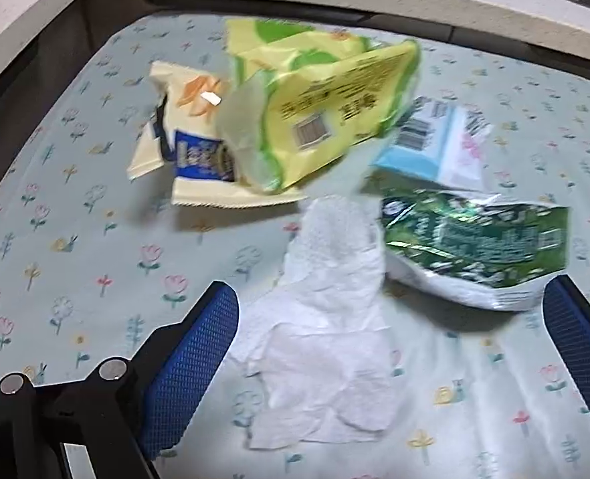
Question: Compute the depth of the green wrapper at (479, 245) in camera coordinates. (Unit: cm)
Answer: 22.7

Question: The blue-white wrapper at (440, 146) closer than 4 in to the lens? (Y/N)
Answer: N.

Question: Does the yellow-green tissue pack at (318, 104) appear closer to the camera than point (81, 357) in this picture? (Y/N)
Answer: N.

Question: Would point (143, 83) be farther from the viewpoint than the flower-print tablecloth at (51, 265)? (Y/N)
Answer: Y.

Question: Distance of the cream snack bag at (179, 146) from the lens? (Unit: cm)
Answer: 27.4

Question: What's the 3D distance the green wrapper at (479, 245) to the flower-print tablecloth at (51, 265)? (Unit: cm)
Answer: 29.0

